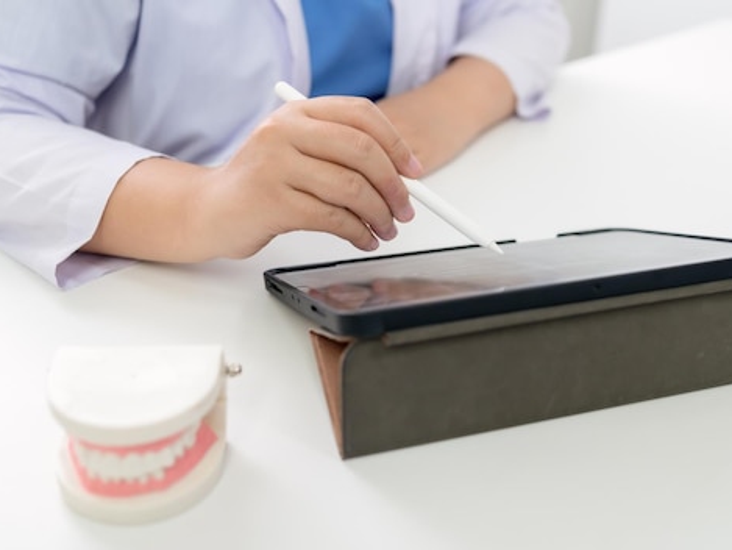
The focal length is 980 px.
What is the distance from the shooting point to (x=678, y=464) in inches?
16.0

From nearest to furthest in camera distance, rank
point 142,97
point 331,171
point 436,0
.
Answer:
1. point 331,171
2. point 142,97
3. point 436,0

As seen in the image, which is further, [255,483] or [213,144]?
[213,144]

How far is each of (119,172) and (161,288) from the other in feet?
0.24

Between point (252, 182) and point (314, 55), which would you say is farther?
point (314, 55)

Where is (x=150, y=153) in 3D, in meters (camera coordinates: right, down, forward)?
(-0.13, -0.07, 0.58)

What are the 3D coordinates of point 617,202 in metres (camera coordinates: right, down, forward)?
(0.17, -0.05, 0.67)

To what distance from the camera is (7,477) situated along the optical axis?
388 millimetres

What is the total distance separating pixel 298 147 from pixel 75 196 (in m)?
0.14

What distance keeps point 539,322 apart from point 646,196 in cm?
31

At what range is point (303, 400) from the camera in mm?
439

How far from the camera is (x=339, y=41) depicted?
0.73 meters

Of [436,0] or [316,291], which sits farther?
[436,0]

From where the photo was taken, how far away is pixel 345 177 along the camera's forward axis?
1.60 ft

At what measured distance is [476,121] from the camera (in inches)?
30.3

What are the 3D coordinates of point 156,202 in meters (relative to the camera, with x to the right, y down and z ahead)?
(-0.12, -0.04, 0.54)

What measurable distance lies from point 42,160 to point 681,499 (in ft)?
1.28

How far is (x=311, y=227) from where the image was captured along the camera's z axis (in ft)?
1.66

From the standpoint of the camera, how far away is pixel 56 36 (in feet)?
1.95

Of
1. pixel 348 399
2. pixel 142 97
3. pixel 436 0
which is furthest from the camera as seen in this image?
pixel 436 0

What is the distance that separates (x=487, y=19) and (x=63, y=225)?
0.50 metres

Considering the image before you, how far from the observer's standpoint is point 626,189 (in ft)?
2.26

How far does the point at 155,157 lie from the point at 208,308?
11 centimetres
